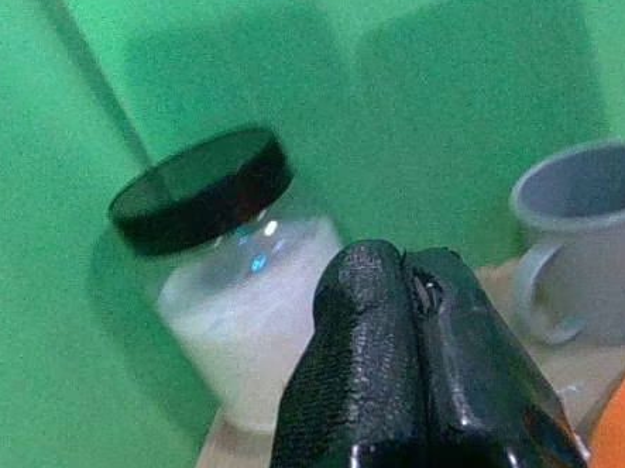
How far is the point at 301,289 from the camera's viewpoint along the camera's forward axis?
1.044 feet

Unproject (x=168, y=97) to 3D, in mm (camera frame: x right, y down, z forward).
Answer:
(-91, -87, 371)

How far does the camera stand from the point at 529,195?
320 millimetres

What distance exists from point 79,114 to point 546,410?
0.348m

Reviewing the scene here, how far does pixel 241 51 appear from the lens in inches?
13.75

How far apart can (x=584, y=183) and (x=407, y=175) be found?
4.29 inches

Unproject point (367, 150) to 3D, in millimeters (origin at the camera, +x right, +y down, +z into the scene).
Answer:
(36, -54, 367)

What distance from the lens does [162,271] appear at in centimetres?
31.6

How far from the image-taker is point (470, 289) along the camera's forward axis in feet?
0.255

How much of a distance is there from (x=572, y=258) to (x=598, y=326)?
0.044m

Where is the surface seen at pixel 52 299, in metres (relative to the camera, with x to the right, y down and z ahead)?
(-0.133, 0.034, 0.305)

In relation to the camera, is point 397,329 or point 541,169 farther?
point 541,169

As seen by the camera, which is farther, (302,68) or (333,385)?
(302,68)

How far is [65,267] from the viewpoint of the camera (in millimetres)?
316

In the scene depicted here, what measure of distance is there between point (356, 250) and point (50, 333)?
252 mm

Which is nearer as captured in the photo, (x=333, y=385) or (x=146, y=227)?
(x=333, y=385)

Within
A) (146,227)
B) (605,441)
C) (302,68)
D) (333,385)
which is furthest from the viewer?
(302,68)

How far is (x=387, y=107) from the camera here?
35.3 centimetres

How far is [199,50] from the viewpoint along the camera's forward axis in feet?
1.157

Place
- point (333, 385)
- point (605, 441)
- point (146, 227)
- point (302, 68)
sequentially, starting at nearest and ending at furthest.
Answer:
point (333, 385)
point (605, 441)
point (146, 227)
point (302, 68)

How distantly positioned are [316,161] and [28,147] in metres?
0.166

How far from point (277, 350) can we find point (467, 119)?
18.0 cm

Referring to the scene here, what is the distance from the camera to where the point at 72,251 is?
0.324 metres
